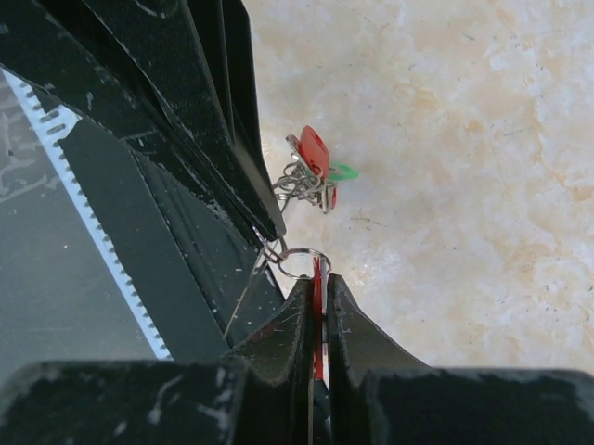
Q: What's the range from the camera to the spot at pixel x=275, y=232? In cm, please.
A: 13.1
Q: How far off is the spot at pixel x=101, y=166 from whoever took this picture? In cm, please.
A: 35.4
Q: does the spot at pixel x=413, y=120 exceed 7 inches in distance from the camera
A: yes
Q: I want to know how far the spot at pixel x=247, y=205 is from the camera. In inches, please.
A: 4.8
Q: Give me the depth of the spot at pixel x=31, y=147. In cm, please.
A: 35.7
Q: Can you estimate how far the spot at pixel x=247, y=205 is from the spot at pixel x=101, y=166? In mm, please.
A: 280
